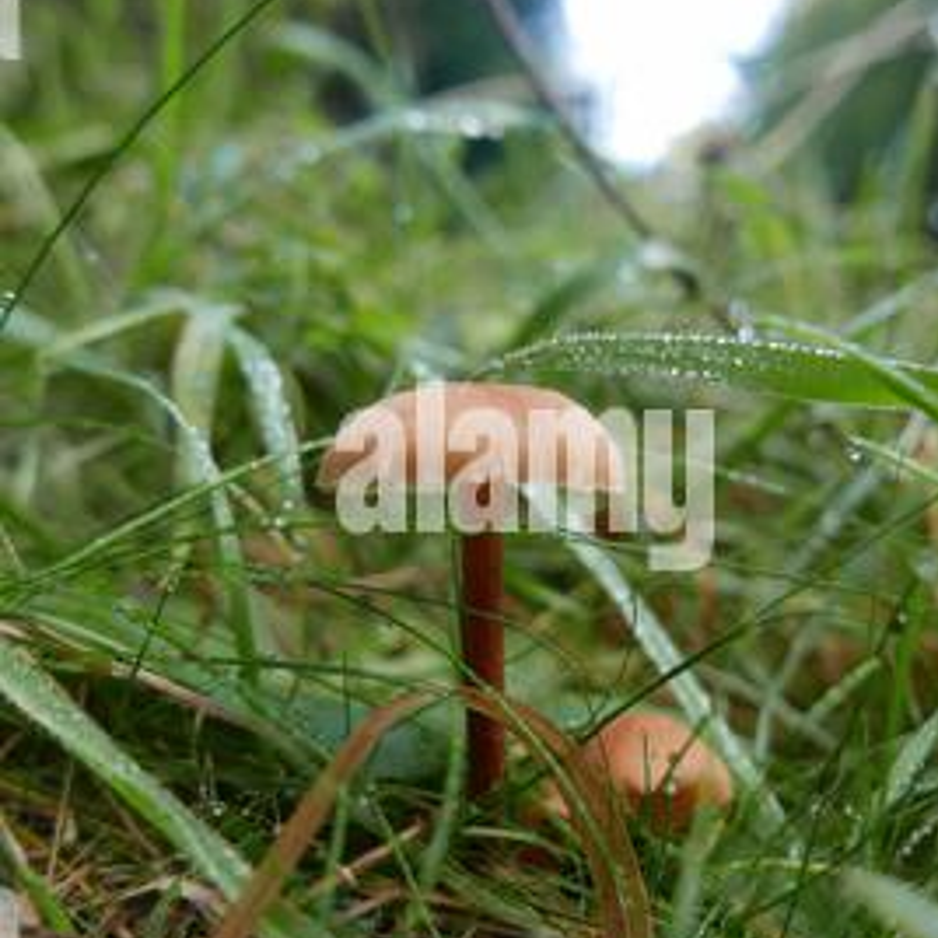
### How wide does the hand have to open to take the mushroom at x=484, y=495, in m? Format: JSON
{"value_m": 0.036}

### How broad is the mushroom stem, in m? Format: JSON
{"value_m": 0.005}

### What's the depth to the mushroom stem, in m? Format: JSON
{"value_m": 0.286}

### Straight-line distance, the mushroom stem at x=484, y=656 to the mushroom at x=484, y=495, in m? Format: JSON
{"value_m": 0.023}

